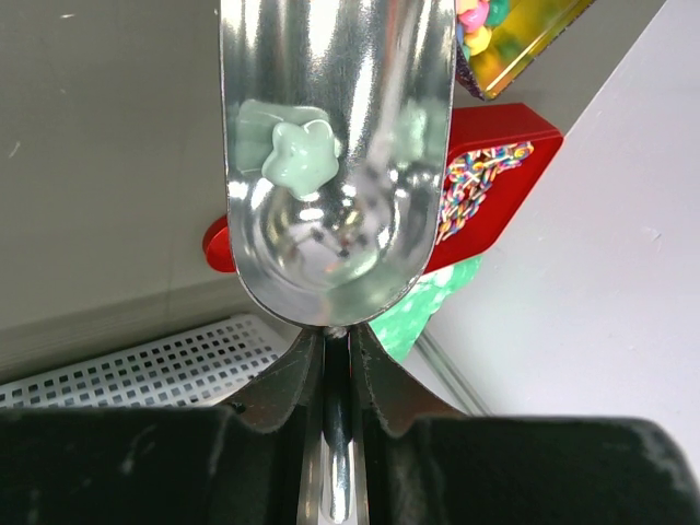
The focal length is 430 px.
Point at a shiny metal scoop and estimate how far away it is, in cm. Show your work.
Position in the image: (326, 257)
Edge pixels: (226, 162), (444, 162)
Span in pixels = 444 - 226 = 218 px
Physical span ≈ 6.3 cm
Distance from the camera = focal length * physical span / span in pixels = 430 * 6.3 / 218 = 12.4 cm
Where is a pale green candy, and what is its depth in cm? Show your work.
Position in the image: (300, 164)
Edge pixels: (296, 124), (302, 197)
Span in pixels = sqrt((302 - 296)^2 + (197 - 124)^2) = 73 px
Physical span ≈ 2.0 cm
Distance from the camera = focal length * physical span / span in pixels = 430 * 2.0 / 73 = 11.8 cm
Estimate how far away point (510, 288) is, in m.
0.706
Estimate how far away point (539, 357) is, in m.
0.687
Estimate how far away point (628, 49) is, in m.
0.510
